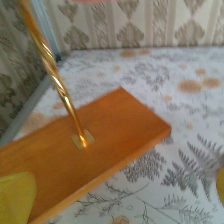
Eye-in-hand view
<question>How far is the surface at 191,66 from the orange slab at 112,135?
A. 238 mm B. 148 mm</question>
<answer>A. 238 mm</answer>
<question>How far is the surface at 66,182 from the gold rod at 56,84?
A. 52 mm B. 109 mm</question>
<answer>B. 109 mm</answer>
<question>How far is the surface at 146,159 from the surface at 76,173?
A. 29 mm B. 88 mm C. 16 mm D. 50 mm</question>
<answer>B. 88 mm</answer>
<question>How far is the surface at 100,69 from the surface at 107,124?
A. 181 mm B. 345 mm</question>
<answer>A. 181 mm</answer>
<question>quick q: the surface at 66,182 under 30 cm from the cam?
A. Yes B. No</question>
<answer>A. Yes</answer>
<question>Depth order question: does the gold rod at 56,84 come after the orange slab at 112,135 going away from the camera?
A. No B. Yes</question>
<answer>A. No</answer>
